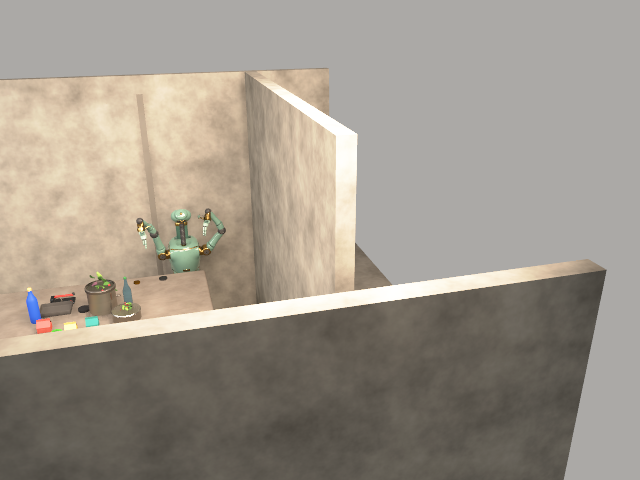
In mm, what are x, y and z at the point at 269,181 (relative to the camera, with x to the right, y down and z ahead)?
(-377, -436, 4322)

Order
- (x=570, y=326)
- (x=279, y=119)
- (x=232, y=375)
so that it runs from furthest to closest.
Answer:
1. (x=279, y=119)
2. (x=570, y=326)
3. (x=232, y=375)

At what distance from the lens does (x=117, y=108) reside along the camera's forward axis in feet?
15.564

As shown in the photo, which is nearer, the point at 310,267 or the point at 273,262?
the point at 310,267

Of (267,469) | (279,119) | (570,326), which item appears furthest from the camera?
(279,119)

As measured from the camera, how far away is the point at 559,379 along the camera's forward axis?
2244 millimetres

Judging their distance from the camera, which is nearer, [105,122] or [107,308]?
[107,308]

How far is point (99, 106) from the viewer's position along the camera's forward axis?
470.1 centimetres

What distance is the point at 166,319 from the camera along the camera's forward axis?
1785mm

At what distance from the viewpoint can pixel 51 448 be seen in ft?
5.741

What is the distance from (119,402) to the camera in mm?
1755

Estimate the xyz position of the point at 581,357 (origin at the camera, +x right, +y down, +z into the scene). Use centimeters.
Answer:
(100.8, 45.3, 223.2)

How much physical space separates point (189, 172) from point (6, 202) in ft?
4.920

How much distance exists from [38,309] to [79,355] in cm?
279.7

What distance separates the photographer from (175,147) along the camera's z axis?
16.359ft

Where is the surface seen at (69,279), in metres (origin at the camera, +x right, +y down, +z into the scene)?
(-2.230, 0.352, 5.158)

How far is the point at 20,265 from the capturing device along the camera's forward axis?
4.996 m

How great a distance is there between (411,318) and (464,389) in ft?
1.339

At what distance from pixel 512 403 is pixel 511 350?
0.817 ft

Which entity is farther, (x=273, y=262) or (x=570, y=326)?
(x=273, y=262)

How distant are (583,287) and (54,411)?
181.3cm

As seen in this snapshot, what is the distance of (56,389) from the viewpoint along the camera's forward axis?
5.522ft

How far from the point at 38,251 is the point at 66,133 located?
107.1 centimetres
